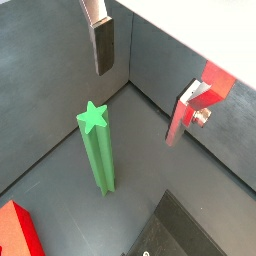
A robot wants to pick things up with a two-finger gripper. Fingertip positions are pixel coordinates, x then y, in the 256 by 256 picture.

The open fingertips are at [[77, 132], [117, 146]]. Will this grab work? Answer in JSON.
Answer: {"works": true}

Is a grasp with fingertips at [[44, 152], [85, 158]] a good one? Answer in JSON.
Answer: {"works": false, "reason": "finger_hits_object"}

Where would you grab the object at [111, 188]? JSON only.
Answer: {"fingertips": [[74, 146], [119, 130]]}

